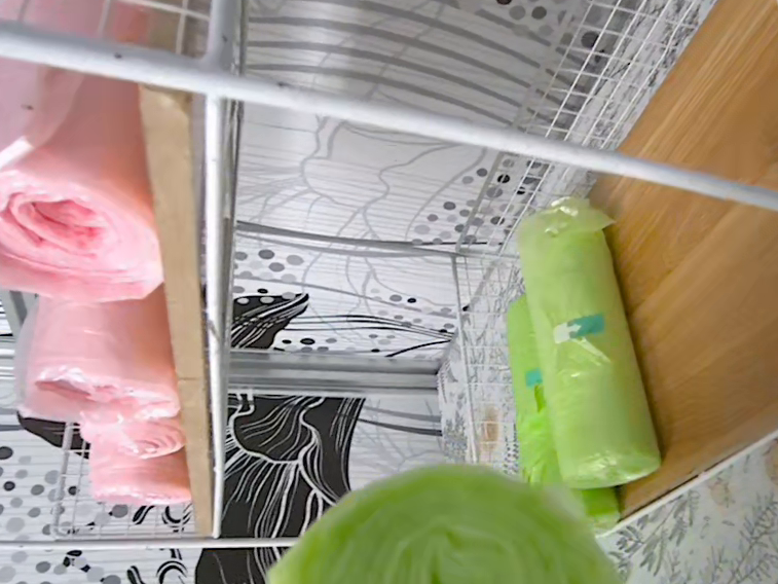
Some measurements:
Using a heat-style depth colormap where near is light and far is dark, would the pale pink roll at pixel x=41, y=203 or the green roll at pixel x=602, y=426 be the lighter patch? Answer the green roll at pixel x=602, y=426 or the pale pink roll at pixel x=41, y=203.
The pale pink roll
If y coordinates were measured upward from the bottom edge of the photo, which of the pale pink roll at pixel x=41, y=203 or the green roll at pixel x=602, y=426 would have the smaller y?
The green roll
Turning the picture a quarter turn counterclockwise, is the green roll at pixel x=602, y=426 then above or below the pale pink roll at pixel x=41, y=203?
Above
